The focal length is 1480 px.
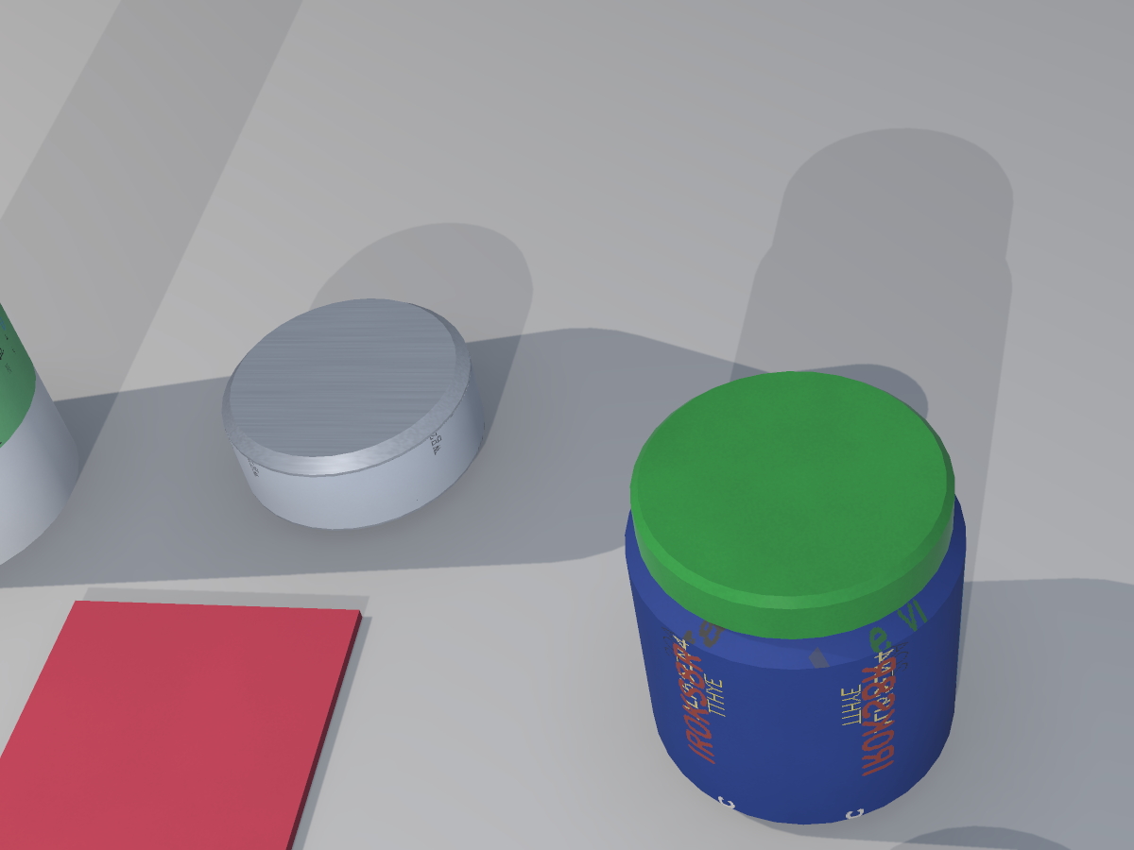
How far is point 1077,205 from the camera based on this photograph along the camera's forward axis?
556 mm

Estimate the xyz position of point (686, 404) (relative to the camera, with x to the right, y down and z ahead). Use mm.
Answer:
(30, -5, 374)

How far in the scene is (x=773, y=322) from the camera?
0.53 meters

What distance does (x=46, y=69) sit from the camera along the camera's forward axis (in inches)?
29.36

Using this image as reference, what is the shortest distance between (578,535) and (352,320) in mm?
112

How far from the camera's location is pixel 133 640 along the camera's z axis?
0.47 meters

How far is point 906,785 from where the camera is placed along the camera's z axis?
384 millimetres

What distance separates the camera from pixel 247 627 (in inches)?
18.19

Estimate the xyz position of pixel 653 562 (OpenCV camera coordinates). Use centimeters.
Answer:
(2.0, 3.2, 34.7)

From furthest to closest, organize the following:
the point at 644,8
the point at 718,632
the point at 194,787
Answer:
the point at 644,8 > the point at 194,787 > the point at 718,632

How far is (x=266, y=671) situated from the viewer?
44.8 centimetres

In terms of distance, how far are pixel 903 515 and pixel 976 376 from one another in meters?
0.18

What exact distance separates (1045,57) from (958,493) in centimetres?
25.5

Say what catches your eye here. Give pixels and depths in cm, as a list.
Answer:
- can (354,414): 47.8 cm

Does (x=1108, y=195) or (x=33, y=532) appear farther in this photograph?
(x=1108, y=195)

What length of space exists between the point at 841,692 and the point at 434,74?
0.43 metres

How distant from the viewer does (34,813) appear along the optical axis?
0.42m

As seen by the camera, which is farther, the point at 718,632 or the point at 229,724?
the point at 229,724
